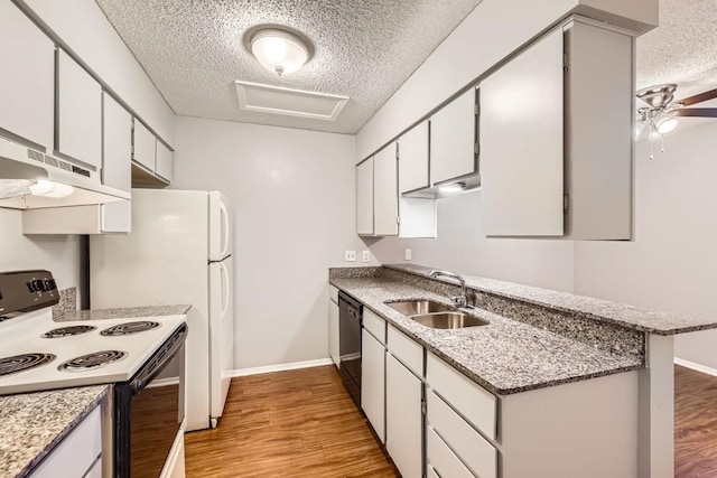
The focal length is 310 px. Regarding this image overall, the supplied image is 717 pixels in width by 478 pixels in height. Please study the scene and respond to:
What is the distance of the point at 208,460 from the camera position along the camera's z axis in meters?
1.96

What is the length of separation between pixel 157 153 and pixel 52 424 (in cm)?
217

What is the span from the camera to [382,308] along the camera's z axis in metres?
2.05

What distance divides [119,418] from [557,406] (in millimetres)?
1538

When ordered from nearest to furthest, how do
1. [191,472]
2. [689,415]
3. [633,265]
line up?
[191,472]
[689,415]
[633,265]

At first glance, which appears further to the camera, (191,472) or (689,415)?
(689,415)

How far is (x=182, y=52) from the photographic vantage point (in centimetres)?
196

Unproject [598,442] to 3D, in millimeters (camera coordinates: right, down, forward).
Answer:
(887, 753, 1148)

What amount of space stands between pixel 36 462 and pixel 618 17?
7.33 ft

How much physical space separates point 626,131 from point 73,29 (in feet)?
7.81

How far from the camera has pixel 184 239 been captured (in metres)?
2.21

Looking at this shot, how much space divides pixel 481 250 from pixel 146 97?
4077 millimetres

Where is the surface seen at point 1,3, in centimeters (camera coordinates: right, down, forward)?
(-116, -76, 101)

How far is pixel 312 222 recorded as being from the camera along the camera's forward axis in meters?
3.34

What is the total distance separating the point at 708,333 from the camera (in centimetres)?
312

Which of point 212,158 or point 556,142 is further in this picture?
point 212,158

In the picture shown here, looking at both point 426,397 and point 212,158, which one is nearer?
point 426,397

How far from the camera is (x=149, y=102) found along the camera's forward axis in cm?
228

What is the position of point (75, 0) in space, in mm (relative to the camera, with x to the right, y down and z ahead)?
(-1242, -1048, 1366)

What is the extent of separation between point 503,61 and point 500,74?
2.2 inches

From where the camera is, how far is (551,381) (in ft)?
3.43

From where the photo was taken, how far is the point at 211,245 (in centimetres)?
227

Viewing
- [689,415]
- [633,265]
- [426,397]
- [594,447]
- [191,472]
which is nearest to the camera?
[594,447]
